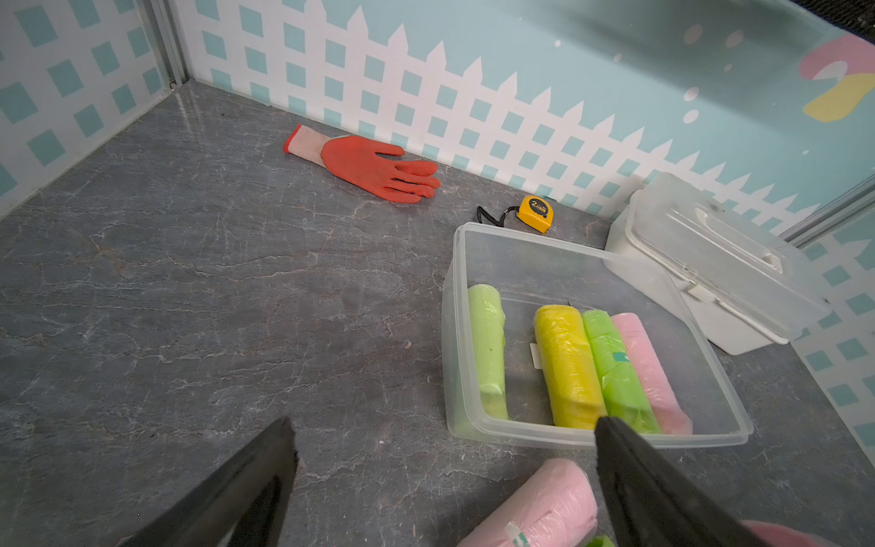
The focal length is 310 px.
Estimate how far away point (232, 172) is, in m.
0.39
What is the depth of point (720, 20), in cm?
41.8
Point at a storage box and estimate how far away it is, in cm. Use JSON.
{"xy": [748, 283], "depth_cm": 42.4}
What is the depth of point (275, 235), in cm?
35.8
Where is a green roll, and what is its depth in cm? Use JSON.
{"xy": [627, 403], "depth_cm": 31.8}
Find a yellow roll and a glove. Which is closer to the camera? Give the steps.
Yellow roll: pixel (560, 335), depth ~ 33.8 cm
Glove: pixel (396, 181), depth ~ 46.3 cm
Compare the depths: 33.8 < 46.3
Closer: yellow roll
